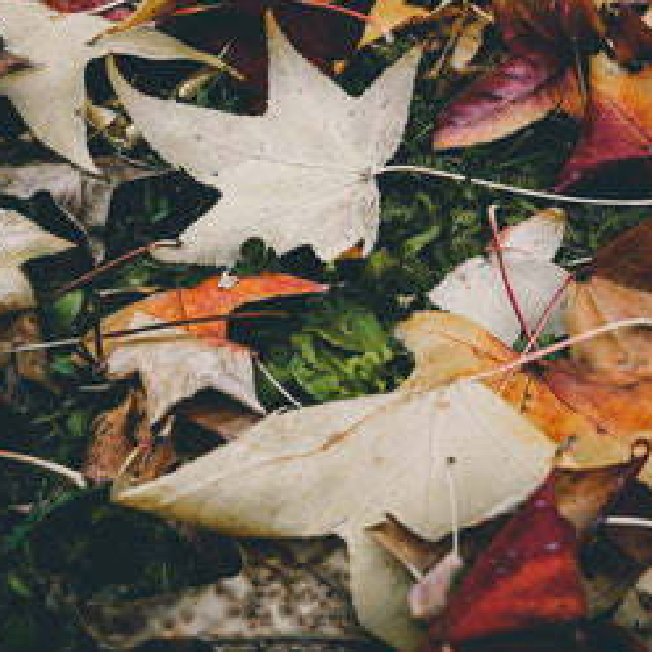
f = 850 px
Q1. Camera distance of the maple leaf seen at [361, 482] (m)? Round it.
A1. 0.19

